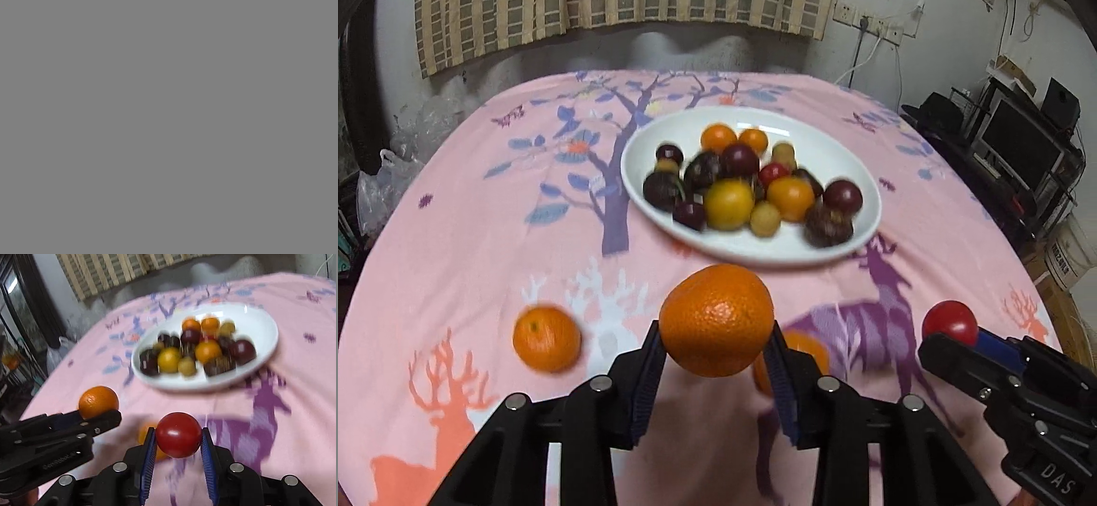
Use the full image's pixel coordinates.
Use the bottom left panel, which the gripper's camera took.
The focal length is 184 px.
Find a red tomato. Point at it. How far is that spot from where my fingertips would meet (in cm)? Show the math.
Where the fingertips would meet: at (180, 437), depth ≈ 12.9 cm
Red tomato: at (178, 435), depth ≈ 10.8 cm
Forward = object depth − fingertip depth = 10.8 − 12.9 = -2.1 cm
Right of the fingertips ≈ -0.1 cm
Down from the fingertips ≈ -0.8 cm
Total distance = √(forward² + right² + down²) = √((-2.1)² + (-0.1)² + (-0.8)²) = 2.2 cm
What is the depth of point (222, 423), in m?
0.196
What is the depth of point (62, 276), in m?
1.052
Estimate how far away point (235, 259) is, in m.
0.785
